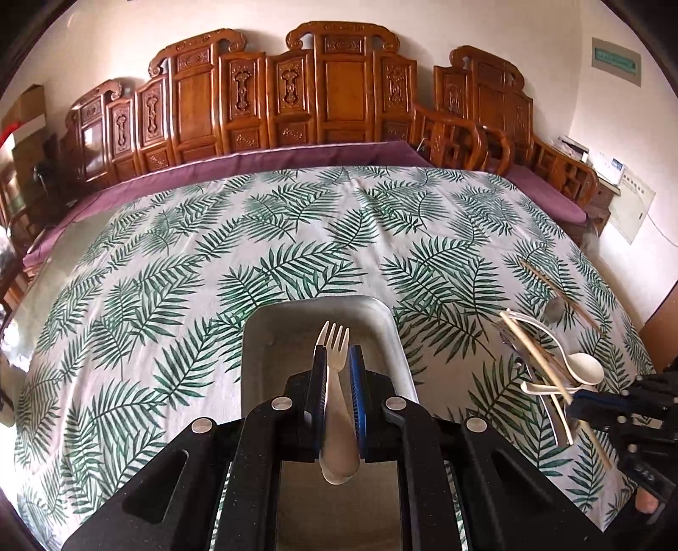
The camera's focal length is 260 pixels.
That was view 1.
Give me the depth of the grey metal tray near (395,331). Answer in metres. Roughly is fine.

0.20

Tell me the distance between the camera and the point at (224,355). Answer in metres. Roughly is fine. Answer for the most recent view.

0.24

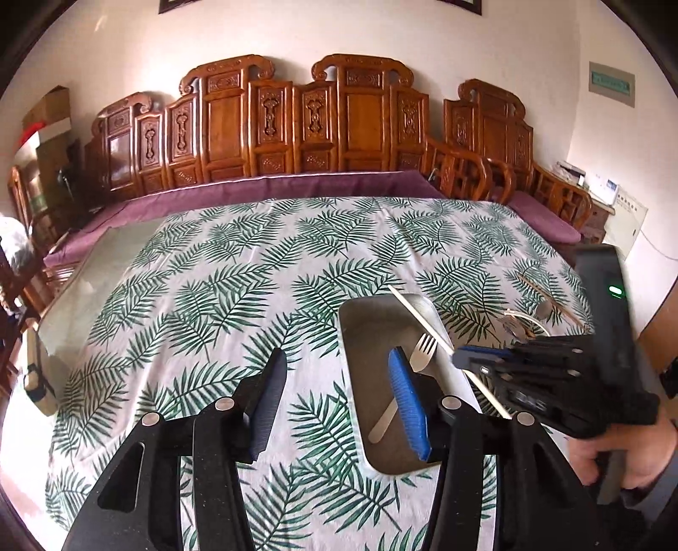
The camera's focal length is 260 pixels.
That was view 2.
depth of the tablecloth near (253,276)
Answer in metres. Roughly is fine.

0.43

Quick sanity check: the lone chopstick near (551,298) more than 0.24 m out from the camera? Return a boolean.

True

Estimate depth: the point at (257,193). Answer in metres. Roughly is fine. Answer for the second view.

1.00

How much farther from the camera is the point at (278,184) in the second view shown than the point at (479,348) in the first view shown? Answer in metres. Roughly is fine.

0.82

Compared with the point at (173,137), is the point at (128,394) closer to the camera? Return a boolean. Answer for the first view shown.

True

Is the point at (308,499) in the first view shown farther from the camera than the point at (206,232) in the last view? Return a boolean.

False

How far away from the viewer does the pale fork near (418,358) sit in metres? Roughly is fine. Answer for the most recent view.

0.31

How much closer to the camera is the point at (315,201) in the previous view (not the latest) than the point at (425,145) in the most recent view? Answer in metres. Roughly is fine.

0.73

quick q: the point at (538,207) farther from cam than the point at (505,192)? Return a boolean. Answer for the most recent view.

True

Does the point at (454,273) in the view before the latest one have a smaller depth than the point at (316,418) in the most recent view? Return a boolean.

False

